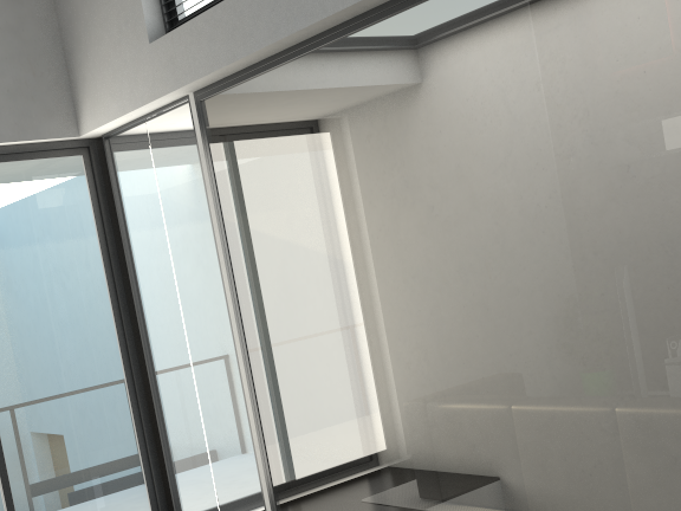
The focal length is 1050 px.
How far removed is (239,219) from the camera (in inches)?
225

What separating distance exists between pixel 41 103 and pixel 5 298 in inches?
48.8

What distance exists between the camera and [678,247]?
3.50 metres

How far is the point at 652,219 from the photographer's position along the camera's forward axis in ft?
11.7

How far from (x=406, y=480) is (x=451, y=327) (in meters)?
0.87

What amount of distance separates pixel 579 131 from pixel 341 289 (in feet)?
5.48

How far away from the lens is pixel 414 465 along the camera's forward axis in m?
4.81

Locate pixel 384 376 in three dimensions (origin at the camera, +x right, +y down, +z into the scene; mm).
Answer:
(208, 569, 4893)

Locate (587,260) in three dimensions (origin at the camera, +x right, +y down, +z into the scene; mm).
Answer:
(905, 20, 3820)

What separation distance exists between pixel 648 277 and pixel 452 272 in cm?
100

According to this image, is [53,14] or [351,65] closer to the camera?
[351,65]

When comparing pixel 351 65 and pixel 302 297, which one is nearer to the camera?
pixel 351 65

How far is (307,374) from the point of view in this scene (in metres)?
5.41

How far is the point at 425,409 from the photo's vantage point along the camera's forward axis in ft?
15.4

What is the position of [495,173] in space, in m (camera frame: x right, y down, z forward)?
(0.61, -0.32, 4.13)

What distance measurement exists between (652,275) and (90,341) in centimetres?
425

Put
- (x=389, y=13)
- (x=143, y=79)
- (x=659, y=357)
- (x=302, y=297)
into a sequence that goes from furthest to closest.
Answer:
(x=143, y=79) → (x=302, y=297) → (x=389, y=13) → (x=659, y=357)

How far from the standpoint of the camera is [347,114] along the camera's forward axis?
483 cm

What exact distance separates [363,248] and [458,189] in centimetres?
72

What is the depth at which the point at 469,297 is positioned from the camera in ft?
14.3

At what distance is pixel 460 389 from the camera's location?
448cm

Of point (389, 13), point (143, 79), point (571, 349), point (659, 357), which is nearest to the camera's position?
point (659, 357)

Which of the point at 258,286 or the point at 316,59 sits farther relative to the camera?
the point at 258,286
